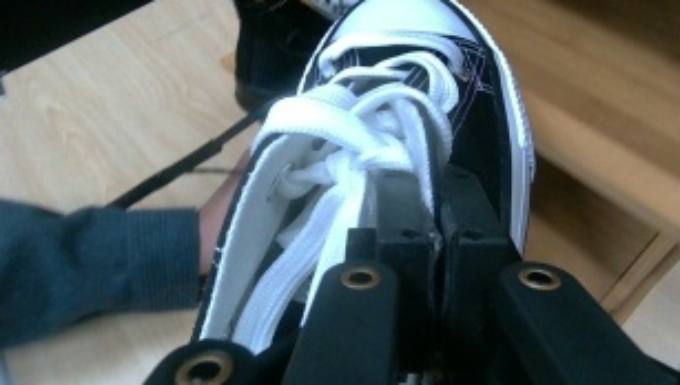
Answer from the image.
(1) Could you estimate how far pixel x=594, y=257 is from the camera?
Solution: 362 mm
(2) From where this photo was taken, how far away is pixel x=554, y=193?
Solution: 398 mm
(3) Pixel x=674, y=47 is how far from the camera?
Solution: 232 mm
